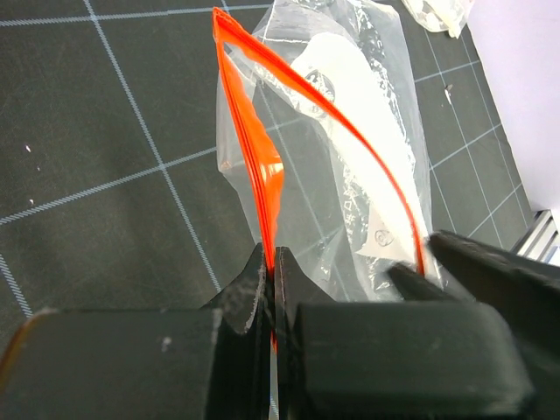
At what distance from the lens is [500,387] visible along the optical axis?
0.030m

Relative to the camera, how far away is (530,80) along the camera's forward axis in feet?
1.816

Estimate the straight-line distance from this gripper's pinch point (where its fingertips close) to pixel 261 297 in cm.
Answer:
6.1

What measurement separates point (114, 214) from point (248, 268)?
14.2 cm

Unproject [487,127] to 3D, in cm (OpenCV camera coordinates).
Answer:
(32.6, -13.3, 53.6)

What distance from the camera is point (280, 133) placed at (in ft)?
0.976

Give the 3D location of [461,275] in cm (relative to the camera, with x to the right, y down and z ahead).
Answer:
(7.5, 2.6, 14.2)

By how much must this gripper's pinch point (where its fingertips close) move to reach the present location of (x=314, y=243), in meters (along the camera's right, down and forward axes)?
(0.033, 0.010, 0.154)

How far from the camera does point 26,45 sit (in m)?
0.203

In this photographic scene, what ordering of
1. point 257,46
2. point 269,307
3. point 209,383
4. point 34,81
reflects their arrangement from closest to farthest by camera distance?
1. point 209,383
2. point 269,307
3. point 257,46
4. point 34,81

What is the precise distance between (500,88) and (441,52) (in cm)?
16.6

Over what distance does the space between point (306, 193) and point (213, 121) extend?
3.97 inches

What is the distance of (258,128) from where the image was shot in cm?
11.4

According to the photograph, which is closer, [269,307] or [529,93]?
[269,307]

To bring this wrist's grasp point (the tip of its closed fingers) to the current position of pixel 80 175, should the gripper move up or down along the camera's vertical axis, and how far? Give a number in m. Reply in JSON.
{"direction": "up", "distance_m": 0.041}

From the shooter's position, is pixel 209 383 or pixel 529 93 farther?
pixel 529 93

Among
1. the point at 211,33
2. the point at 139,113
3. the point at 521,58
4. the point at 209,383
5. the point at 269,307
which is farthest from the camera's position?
the point at 521,58

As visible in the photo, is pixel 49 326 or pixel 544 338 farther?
pixel 544 338

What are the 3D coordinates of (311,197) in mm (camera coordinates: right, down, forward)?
(28, -13, 308)

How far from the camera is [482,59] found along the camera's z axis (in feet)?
1.869

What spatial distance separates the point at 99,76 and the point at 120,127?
0.035m

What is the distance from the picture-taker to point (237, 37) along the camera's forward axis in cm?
11.5

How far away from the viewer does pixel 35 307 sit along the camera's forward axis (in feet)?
0.615

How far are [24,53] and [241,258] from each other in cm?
18.8

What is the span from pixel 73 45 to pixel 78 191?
3.73 inches

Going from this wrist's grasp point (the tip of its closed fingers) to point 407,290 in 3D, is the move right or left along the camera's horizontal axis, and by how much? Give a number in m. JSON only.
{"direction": "right", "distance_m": 0.052}

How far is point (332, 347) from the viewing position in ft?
0.105
